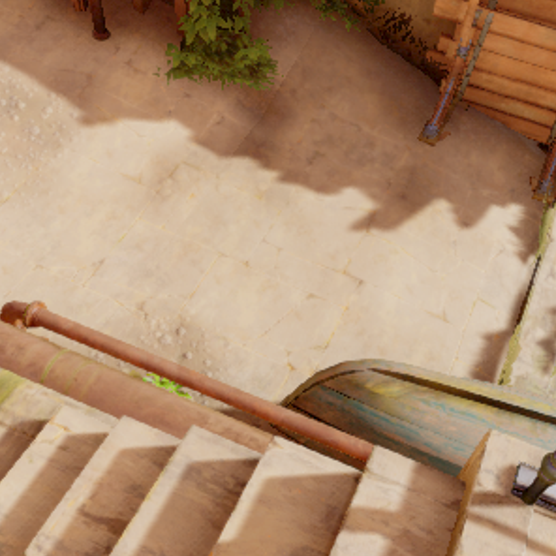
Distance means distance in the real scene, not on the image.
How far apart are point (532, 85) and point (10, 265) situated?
25.1ft

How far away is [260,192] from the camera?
322 inches

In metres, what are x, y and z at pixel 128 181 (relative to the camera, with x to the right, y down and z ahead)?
(-1.85, -1.13, 8.00)

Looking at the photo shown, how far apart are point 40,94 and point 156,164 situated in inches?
71.8

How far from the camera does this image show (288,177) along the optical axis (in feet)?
27.6

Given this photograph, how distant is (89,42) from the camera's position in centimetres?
920

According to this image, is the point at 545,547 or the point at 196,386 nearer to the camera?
the point at 545,547

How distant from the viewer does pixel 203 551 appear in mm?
2690

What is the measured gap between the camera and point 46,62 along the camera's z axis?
890 cm

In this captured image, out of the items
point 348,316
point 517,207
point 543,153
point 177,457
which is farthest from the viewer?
point 543,153

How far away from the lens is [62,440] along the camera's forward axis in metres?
3.57

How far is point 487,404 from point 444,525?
127 inches

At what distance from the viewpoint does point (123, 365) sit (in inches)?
249

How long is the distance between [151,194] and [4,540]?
536cm

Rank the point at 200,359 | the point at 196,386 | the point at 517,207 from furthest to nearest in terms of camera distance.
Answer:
the point at 517,207 → the point at 200,359 → the point at 196,386

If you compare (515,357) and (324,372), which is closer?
(324,372)

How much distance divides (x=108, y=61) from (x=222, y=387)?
5.81 meters

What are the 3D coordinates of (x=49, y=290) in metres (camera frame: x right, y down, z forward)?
(-2.51, 0.20, 6.91)

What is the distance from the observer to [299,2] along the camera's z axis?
10.0 metres

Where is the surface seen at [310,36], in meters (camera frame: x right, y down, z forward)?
(0.54, -3.51, 9.78)

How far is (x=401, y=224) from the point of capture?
8.05 metres

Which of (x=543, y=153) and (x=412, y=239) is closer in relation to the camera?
(x=412, y=239)

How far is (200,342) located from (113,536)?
3690 mm
